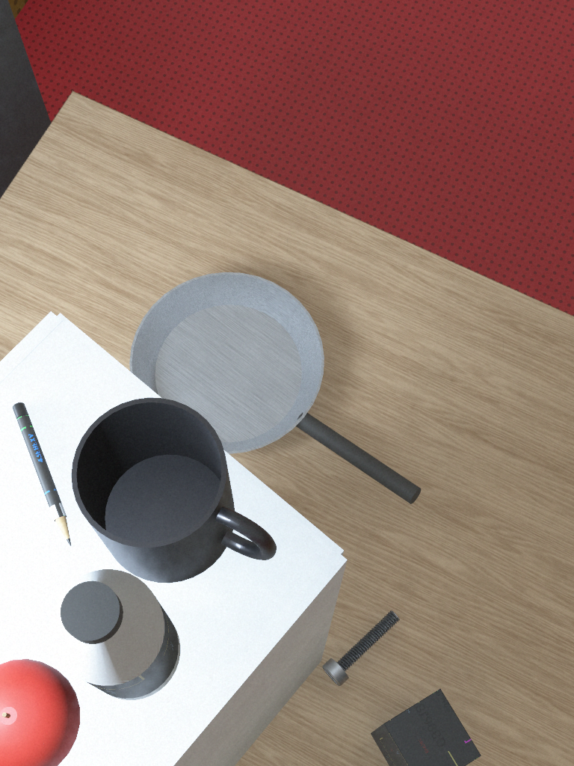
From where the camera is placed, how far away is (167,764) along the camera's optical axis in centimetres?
70.8

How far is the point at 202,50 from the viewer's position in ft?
7.868

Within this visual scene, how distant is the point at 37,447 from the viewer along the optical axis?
0.771 m

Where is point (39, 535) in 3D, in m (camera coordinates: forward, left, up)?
(0.758, 0.165, -0.102)

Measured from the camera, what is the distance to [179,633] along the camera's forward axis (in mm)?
736

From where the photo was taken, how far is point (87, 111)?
1573 millimetres

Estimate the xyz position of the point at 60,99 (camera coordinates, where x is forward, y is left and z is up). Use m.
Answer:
(2.356, 0.469, 0.587)

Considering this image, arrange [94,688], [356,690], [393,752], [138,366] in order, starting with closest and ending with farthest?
[94,688]
[393,752]
[356,690]
[138,366]

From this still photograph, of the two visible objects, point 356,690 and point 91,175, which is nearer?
point 356,690

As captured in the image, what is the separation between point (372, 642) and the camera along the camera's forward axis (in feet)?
4.290

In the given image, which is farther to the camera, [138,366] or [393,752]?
[138,366]

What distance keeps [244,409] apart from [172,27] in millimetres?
1287

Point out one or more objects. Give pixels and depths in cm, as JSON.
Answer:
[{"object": "pan", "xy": [244, 366], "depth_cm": 144.0}, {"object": "box", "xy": [426, 736], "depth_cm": 111.0}]

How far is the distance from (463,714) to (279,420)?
41.1 cm

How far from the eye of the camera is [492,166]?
7.556 ft

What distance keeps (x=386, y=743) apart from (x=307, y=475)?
34.6 centimetres

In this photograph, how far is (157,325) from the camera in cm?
143.5

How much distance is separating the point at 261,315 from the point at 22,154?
0.501 m
